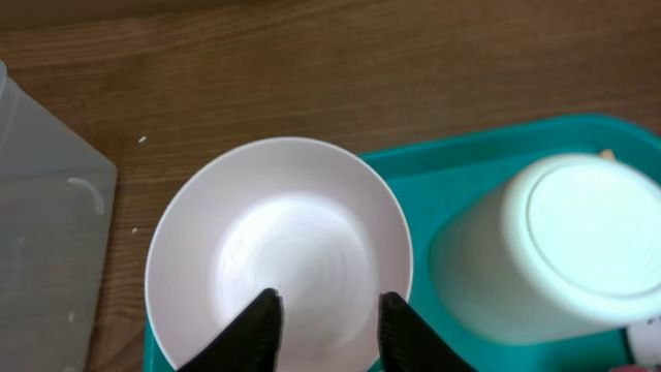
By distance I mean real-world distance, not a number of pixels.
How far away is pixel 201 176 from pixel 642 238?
0.583 ft

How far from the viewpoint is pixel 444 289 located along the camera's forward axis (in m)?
0.173

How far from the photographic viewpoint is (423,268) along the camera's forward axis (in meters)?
0.191

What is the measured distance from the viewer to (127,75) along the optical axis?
0.896 ft

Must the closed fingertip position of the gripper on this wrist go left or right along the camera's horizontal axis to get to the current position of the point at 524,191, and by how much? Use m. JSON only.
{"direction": "right", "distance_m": 0.066}

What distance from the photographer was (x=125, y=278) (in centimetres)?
20.8

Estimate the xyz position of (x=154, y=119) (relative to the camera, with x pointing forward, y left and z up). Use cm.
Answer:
(25.4, 13.5, 5.2)

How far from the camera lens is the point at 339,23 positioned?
10.74 inches

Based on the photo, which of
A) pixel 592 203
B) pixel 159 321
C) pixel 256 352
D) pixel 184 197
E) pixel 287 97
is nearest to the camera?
pixel 256 352

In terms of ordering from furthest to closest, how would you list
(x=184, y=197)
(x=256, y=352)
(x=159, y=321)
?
(x=184, y=197), (x=159, y=321), (x=256, y=352)

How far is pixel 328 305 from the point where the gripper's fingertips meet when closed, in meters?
0.078

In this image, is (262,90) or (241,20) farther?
(241,20)

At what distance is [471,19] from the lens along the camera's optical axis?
0.858ft

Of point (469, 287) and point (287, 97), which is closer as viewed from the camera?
point (469, 287)

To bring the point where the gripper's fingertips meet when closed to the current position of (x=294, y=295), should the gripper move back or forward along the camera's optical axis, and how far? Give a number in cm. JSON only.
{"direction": "forward", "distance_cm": 7.8}

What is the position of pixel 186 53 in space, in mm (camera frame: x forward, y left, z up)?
(277, 121, 111)

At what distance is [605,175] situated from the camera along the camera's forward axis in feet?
0.365

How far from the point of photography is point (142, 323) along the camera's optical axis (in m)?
0.196

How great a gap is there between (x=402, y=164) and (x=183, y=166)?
0.151 meters

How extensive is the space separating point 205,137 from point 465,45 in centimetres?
20.6

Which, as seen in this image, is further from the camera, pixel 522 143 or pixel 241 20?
pixel 241 20

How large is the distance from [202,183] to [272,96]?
0.345ft

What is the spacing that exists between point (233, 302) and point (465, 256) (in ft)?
0.389

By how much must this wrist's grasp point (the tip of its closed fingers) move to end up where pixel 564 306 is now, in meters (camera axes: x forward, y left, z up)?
(0.007, -0.073, -0.003)

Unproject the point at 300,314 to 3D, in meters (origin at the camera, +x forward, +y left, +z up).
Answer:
(0.170, 0.016, -0.065)

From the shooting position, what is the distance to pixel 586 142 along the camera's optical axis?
202 mm
